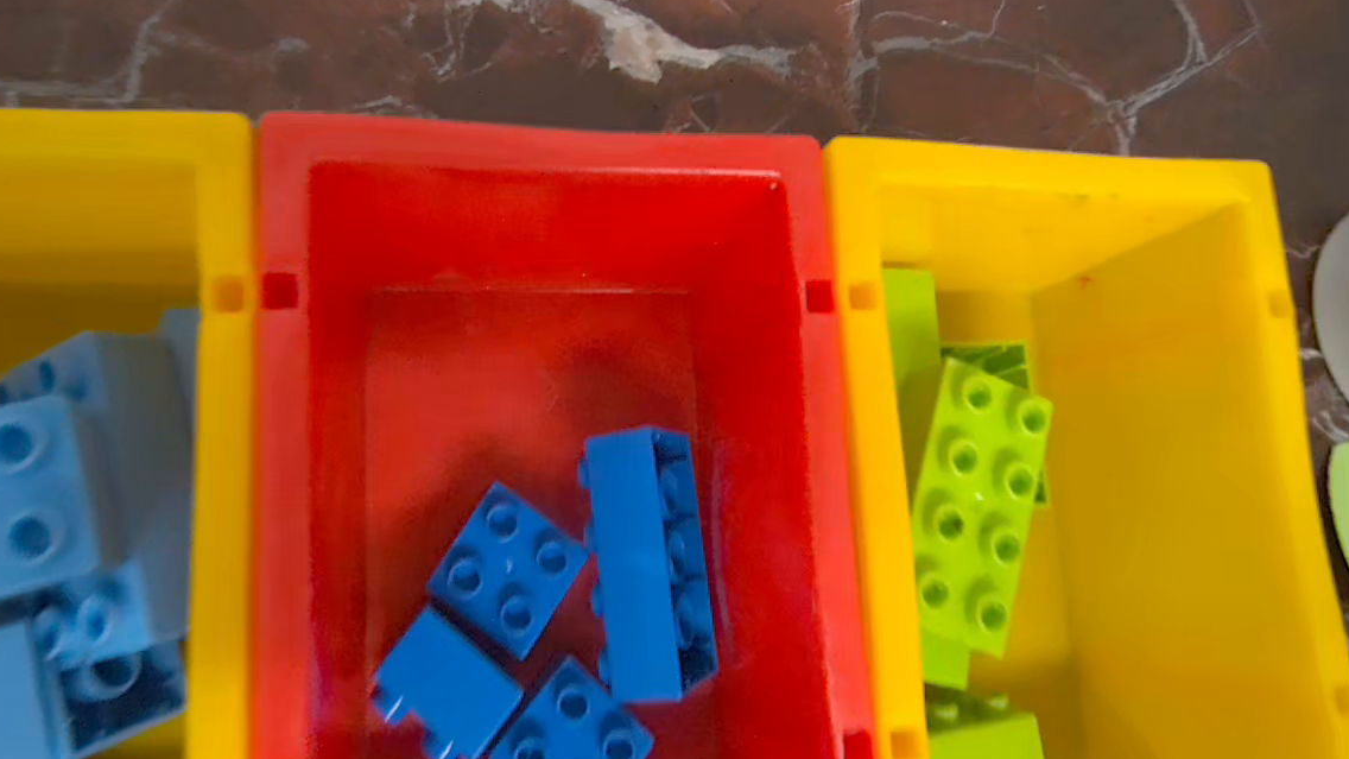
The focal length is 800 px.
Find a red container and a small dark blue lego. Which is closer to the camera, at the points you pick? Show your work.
Red container: at (520, 291), depth ≈ 24.1 cm
Small dark blue lego: at (441, 682), depth ≈ 19.2 cm
Compare the depths: 19.2 < 24.1
Answer: small dark blue lego
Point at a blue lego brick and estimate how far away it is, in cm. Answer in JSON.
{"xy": [568, 757], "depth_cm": 20.5}
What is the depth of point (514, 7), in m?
0.256
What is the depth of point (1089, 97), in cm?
29.0
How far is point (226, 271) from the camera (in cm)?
15.4
